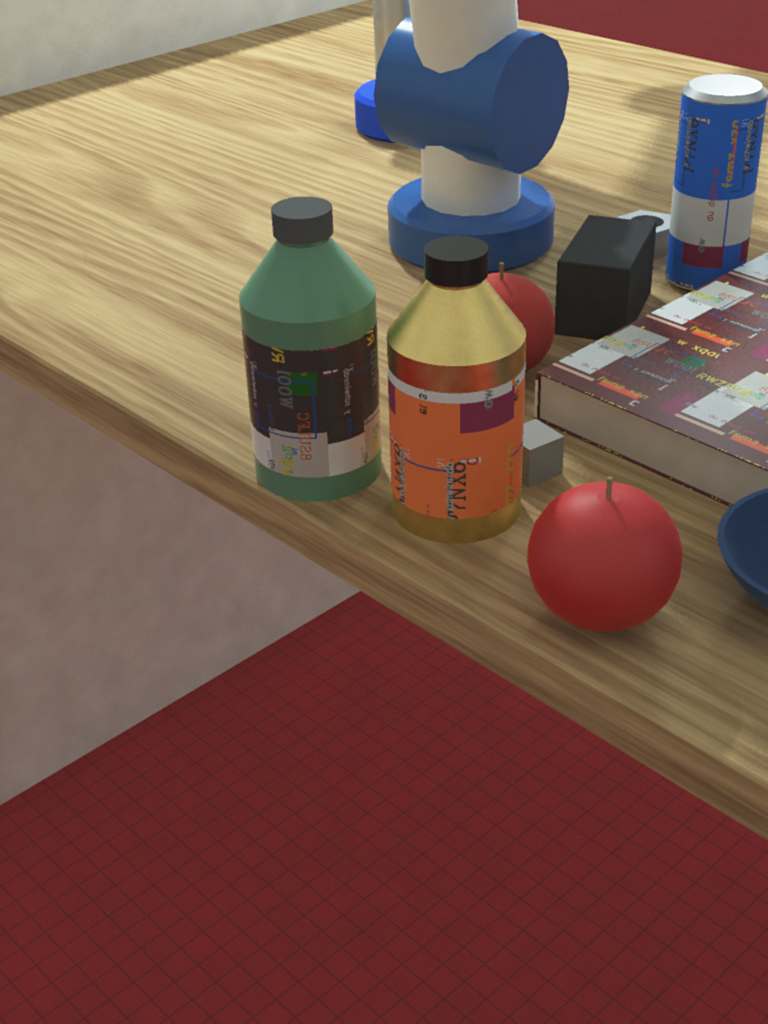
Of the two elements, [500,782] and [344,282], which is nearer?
[344,282]

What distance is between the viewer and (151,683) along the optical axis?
1820mm

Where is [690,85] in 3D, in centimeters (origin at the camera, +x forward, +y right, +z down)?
(86.3, 19.4, -26.9)

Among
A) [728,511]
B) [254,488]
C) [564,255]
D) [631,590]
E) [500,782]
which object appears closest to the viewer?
[631,590]

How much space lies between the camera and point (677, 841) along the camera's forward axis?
1.630 m

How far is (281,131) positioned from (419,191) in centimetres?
28.2

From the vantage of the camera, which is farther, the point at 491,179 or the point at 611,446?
the point at 491,179

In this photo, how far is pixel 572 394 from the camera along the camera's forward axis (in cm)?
75.9

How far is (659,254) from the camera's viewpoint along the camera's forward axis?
970 millimetres

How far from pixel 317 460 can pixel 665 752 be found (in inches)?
9.38

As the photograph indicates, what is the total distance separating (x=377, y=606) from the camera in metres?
2.029

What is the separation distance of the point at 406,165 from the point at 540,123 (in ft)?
0.765

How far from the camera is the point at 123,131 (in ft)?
4.078

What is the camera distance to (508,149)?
2.994 ft

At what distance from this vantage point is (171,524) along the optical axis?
5.685 ft

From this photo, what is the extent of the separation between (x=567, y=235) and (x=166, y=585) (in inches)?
36.07

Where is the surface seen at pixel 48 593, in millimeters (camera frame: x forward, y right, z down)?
(1635, -401, 98)
